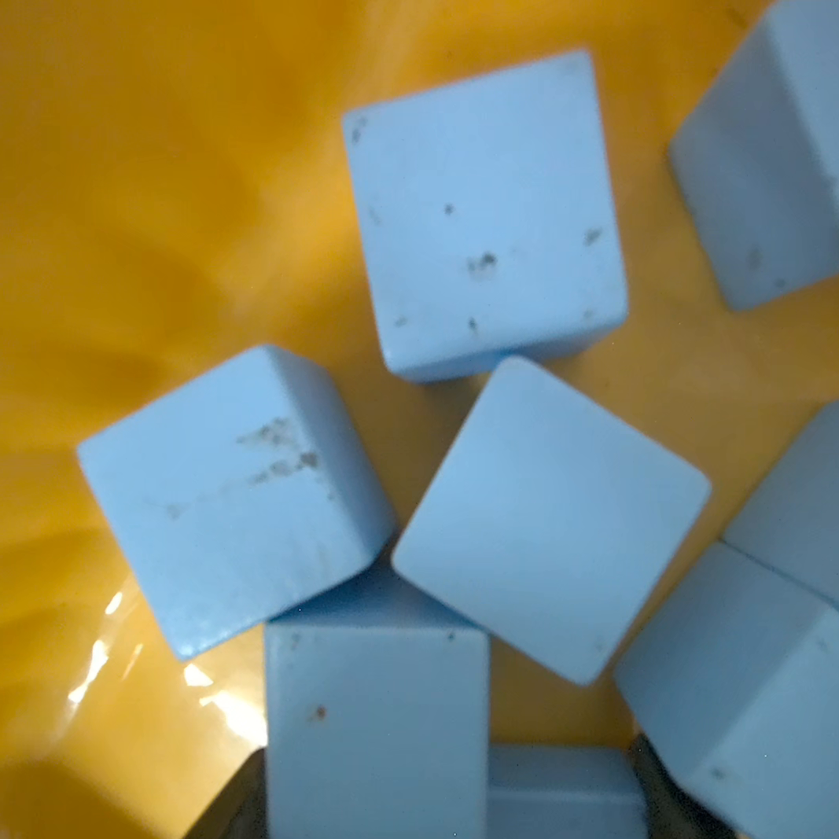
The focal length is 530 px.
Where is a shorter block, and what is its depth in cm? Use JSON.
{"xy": [796, 732], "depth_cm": 6.7}
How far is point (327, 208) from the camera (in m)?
0.09
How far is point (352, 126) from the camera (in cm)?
6.2
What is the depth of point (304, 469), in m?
0.07
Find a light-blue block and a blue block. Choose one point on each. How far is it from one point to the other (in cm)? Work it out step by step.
Light-blue block: at (476, 162), depth ≈ 6.2 cm
Blue block: at (235, 486), depth ≈ 6.7 cm
Offset in the image plane ≈ 4.7 cm
Depth offset = 6.7 - 6.2 = 0.5 cm
Straight-line distance = √(offset in the image plane² + depth offset²) = √(4.7² + 0.5²) = 4.7 cm
